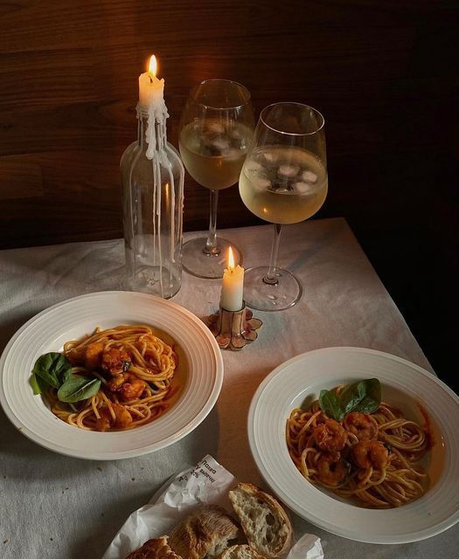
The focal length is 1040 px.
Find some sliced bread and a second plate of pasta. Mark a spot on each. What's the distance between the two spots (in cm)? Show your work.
Sliced bread: at (261, 520), depth ≈ 93.5 cm
Second plate of pasta: at (358, 444), depth ≈ 99.9 cm
Difference in the image plane ≈ 11.1 cm
Depth difference = 99.9 - 93.5 = 6.4 cm
Straight-line distance = √(difference in the image plane² + depth difference²) = √(11.1² + 6.4²) = 12.8 cm
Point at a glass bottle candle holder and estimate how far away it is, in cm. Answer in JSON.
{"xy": [153, 209], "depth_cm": 116.7}
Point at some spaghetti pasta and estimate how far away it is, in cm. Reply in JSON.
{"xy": [359, 454], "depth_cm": 99.2}
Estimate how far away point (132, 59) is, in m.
1.162
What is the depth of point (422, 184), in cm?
143.3
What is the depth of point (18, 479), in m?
0.984
